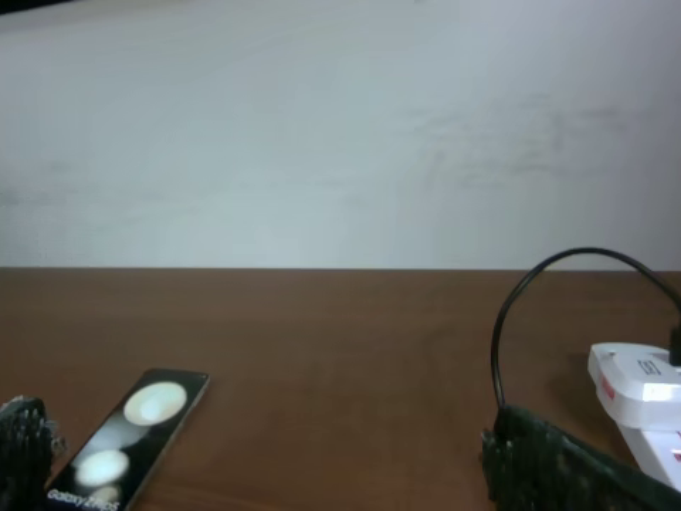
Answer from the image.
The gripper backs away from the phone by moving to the right.
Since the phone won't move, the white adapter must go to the left in the image to meet it.
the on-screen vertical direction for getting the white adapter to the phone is down
